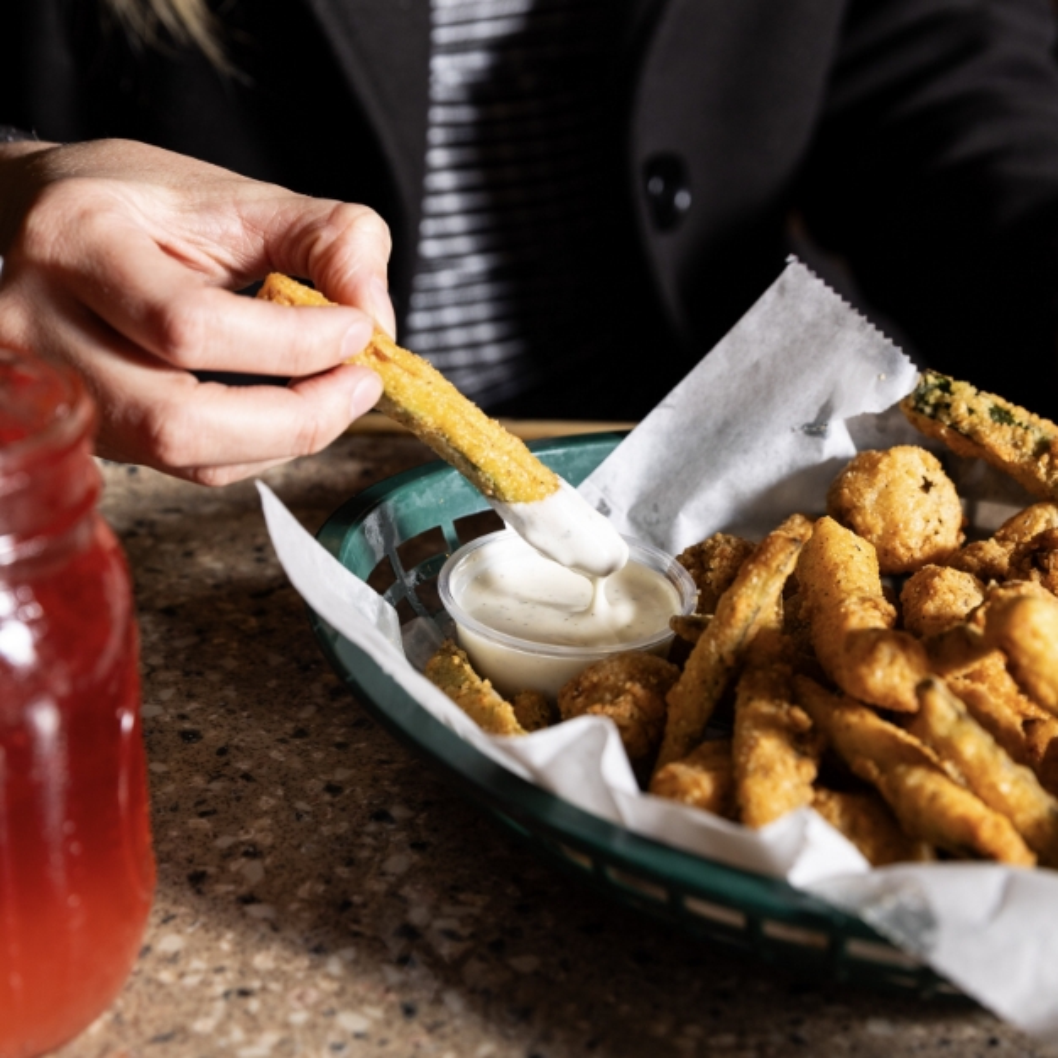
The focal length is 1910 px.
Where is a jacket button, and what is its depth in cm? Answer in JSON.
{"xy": [666, 190], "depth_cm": 79.9}
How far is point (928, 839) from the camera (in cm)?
40.7
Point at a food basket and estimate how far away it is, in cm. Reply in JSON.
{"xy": [553, 818], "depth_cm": 40.0}
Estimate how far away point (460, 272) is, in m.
0.83
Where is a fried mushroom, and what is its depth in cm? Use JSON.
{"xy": [899, 506], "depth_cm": 55.6}
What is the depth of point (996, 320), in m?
0.86
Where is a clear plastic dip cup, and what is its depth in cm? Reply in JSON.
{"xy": [533, 644], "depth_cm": 51.6}
